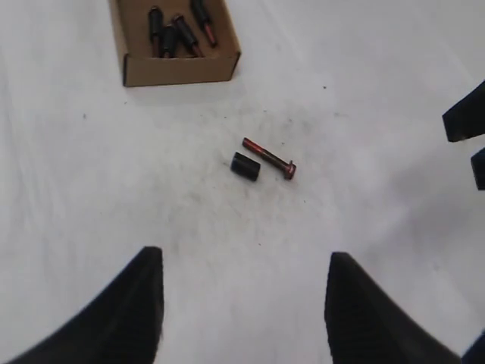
length the sleeve please
2.8 cm.
In the real world, how wide is the sleeve?
2.0 cm.
If you stretched a string from the box near column 183, row 68 straight to the bolt near column 269, row 158, how long would it be?
12.8 cm.
